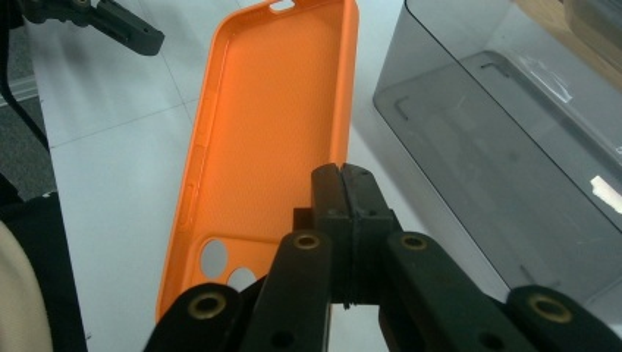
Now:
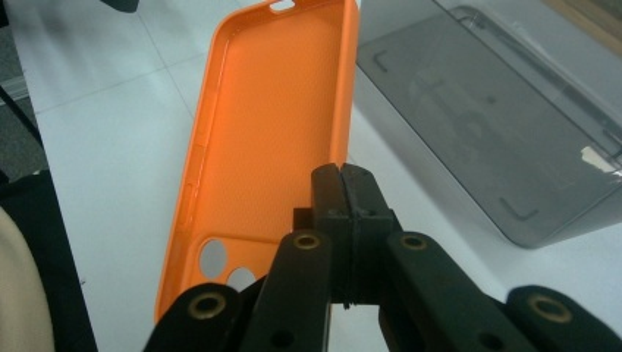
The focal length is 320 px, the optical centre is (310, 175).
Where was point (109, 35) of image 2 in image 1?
[127, 66]
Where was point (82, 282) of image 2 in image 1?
[89, 333]
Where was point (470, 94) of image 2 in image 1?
[496, 165]
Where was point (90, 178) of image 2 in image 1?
[102, 219]
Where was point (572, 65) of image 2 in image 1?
[596, 118]
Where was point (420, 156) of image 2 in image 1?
[437, 211]
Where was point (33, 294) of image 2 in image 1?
[36, 327]
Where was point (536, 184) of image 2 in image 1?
[562, 265]
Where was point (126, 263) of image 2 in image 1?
[135, 314]
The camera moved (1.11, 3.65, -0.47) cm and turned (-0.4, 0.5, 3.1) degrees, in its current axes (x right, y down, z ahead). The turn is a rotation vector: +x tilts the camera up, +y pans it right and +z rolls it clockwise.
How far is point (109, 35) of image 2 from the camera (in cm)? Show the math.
In image 1: (127, 66)
Lens distortion: small
With the camera's turn undone = (127, 66) rotated by (0.4, -0.5, -3.1) degrees = (117, 73)
Parallax in y = 73 - 35 = 38 px
Pixels from centre = 73 - 175 = -102 px
Depth = (focal length * move down - pixels from centre * move ahead) / parallax = (320 * 3.65 - (-102) * (-0.47)) / 38 = (1168 - 47.94) / 38 = 1120.06 / 38 = 29.5 cm
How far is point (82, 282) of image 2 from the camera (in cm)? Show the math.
In image 1: (89, 333)
Lens distortion: small
With the camera's turn undone = (89, 333) rotated by (0.4, -0.5, -3.1) degrees = (95, 343)
Parallax in y = 343 - 282 = 61 px
Pixels from centre = 343 - 175 = 168 px
Depth = (focal length * move down - pixels from centre * move ahead) / parallax = (320 * 3.65 - 168 * (-0.47)) / 61 = (1168 - (-78.96)) / 61 = 1246.96 / 61 = 20.4 cm
